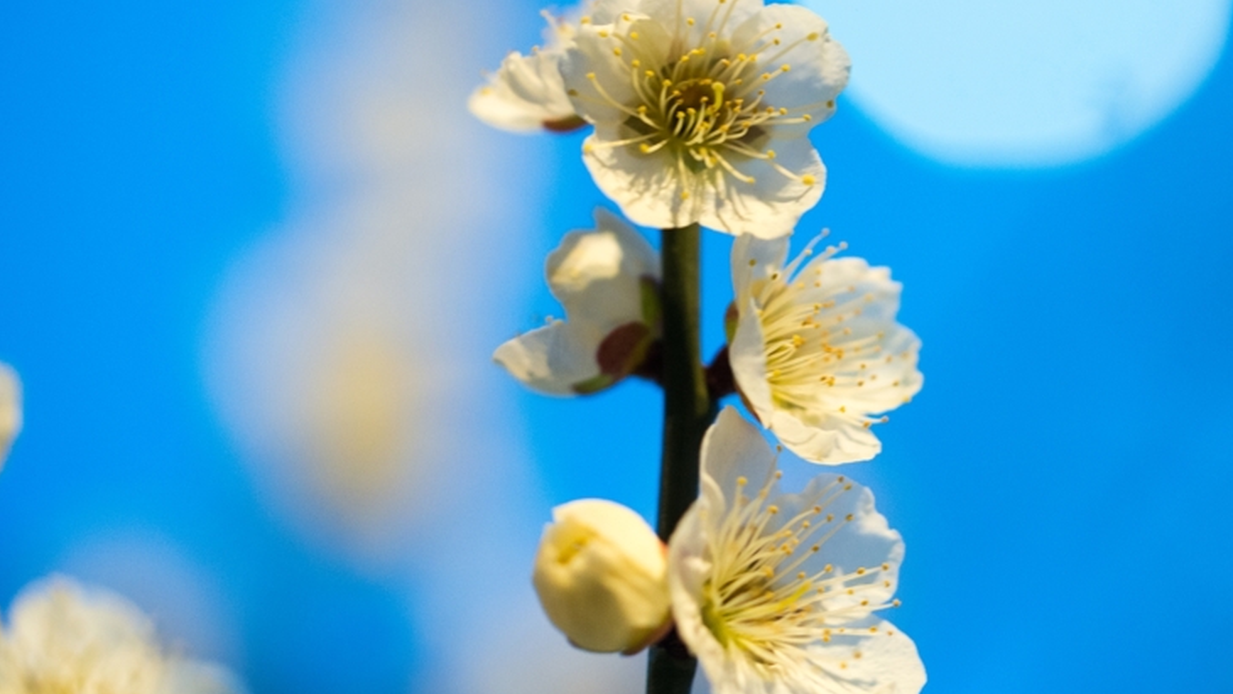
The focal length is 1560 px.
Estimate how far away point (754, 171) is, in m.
0.16
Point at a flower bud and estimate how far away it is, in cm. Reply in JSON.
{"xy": [602, 576], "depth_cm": 13.1}
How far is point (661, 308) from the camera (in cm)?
15.3
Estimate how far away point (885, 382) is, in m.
0.17
